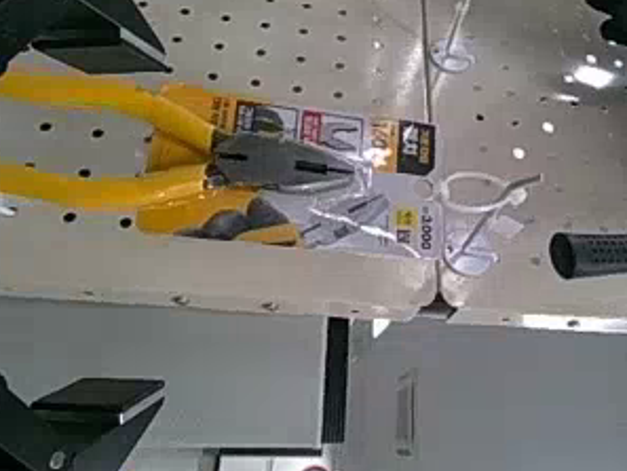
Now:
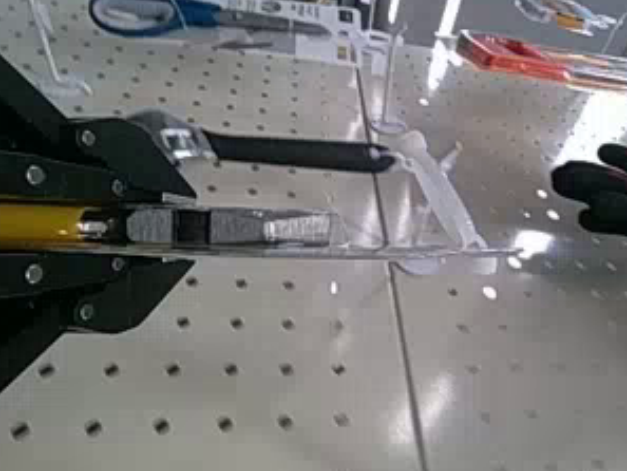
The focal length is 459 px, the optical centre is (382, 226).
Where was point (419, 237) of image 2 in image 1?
[456, 36]
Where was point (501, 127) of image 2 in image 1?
out of view
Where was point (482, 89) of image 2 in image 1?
out of view
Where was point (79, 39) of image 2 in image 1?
out of view
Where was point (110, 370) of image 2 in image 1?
hidden
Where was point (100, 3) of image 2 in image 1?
out of view
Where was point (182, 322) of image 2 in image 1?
[254, 82]
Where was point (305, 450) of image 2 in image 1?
hidden
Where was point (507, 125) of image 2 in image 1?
out of view
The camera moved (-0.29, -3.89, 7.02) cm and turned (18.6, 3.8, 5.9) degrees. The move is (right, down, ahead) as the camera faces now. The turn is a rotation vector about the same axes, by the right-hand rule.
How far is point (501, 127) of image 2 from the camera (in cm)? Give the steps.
Match in image 1: out of view, so can't triangulate
Depth: about 50.1 cm
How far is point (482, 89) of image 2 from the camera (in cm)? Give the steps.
Match in image 1: out of view, so can't triangulate
Depth: about 56.3 cm
